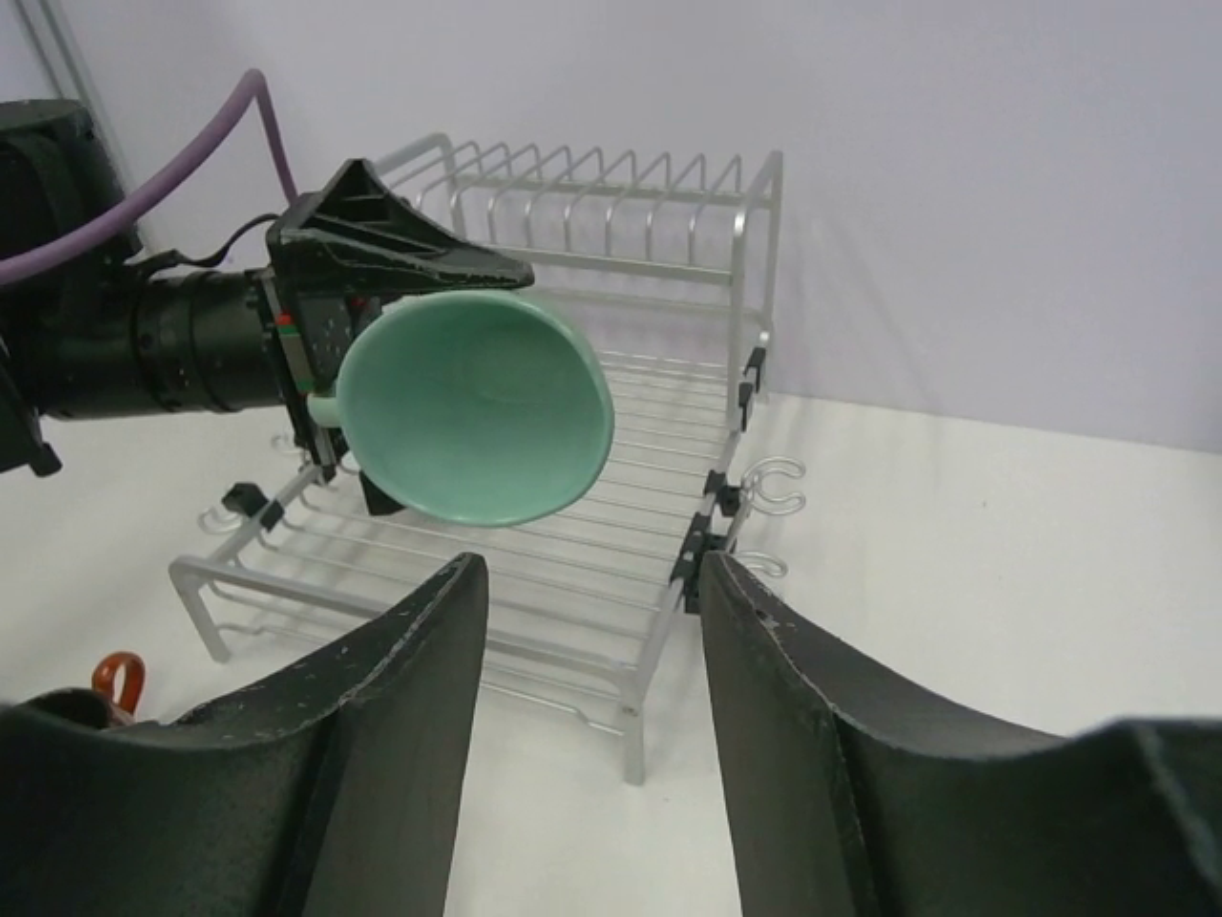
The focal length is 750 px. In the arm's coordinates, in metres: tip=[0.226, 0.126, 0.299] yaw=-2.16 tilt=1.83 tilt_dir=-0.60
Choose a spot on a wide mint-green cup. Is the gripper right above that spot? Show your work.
Wide mint-green cup: at (468, 402)
Where the gripper would land: below the picture
Gap right in the picture ~ -0.048 m
Gap up in the picture ~ 0.128 m
Picture right, in the arm's axes = (cos(yaw), sin(yaw)) = (cos(-2.16), sin(-2.16)) = (-0.556, -0.831)
Picture up, in the arm's axes = (-sin(yaw), cos(yaw)) = (0.831, -0.556)
Move = gap right * picture right + gap up * picture up = -0.048 * (-0.556, -0.831) + 0.128 * (0.831, -0.556) = (0.133, -0.031) m
New position = tip + move = (0.226, 0.126) + (0.133, -0.031) = (0.359, 0.095) m
Length of the move = sqrt(0.133**2 + (-0.031)**2) = 0.137 m
Lined up (within 0.02 m)? 0.137 >= 0.02, so no
